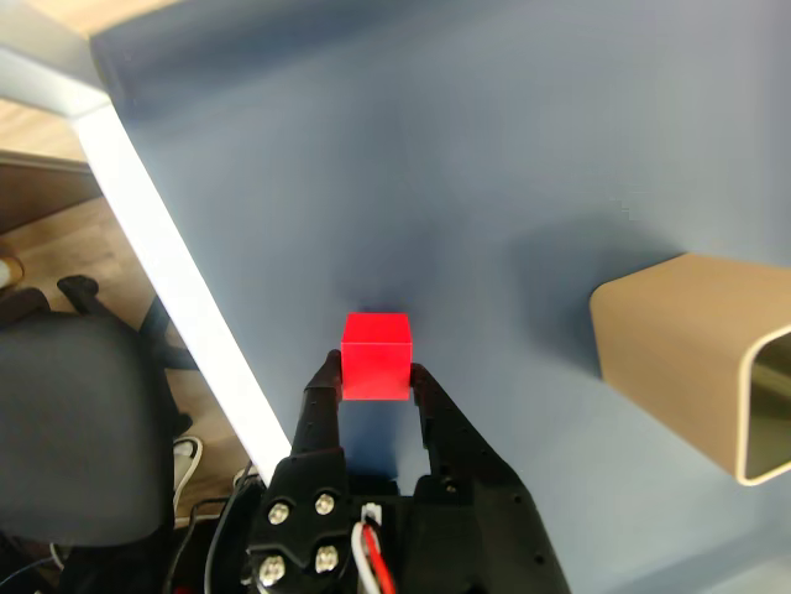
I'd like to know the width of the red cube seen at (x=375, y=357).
approx. 1.3 inches
